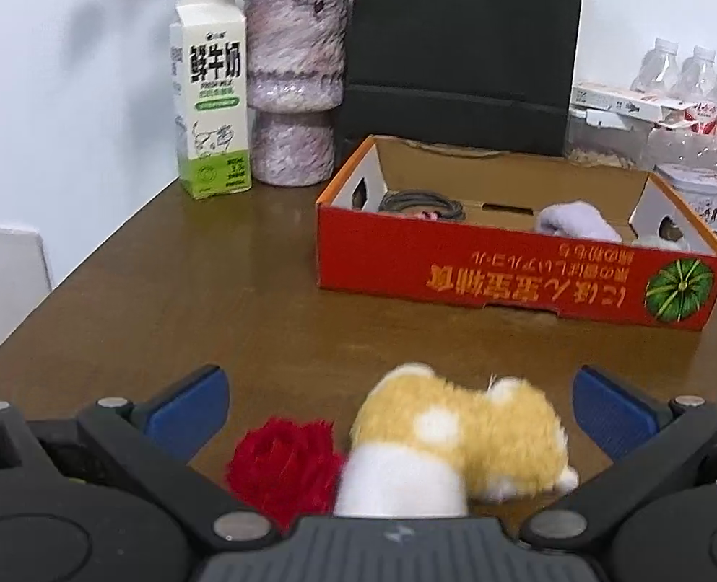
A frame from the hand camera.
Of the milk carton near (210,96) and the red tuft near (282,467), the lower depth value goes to the red tuft.
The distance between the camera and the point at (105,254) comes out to 18.3 in.
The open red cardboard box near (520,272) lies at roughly 15.1 in from the camera.
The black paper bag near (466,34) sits 20.6 in from the camera.
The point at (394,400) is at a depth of 9.3 in.
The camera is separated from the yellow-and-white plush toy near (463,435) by 8.9 in.
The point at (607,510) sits 2.5 in from the camera.
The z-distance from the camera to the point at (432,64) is 21.5 in.
